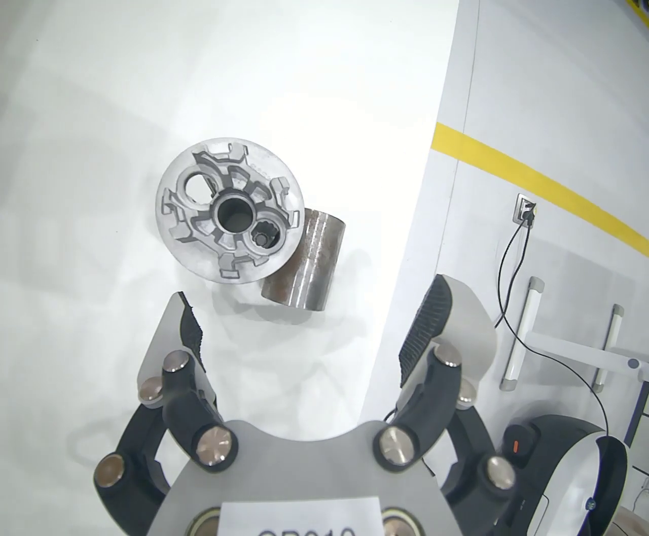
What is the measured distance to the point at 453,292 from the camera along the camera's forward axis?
8.5 cm

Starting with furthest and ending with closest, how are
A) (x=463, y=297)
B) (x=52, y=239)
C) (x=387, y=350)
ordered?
(x=387, y=350), (x=52, y=239), (x=463, y=297)

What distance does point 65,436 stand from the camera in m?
0.142

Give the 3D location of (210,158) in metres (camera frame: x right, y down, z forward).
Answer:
(-0.041, -0.043, 0.093)

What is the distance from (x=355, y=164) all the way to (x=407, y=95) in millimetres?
69

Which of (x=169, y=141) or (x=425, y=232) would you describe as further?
(x=425, y=232)

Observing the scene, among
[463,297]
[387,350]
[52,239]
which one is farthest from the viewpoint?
[387,350]

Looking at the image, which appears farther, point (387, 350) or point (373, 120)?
point (387, 350)

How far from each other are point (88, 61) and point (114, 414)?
21.4cm

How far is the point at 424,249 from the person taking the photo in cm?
82.0

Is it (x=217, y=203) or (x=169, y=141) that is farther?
(x=169, y=141)

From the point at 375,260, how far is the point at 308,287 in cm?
7.3

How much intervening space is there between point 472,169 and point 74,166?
1064 mm

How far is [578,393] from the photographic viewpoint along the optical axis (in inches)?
42.19

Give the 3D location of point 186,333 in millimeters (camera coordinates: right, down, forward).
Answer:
(-49, 23, 92)

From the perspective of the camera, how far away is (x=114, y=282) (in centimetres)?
14.2

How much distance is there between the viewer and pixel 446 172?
2.722 feet

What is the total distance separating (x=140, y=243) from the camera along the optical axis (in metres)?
0.143

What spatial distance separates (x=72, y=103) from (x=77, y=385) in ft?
0.550

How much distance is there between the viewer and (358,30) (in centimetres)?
15.8

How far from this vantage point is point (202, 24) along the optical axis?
0.137 metres

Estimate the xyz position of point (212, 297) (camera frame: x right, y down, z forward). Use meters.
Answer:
(-0.065, 0.017, 0.154)

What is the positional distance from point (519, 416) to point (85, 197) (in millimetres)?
1478
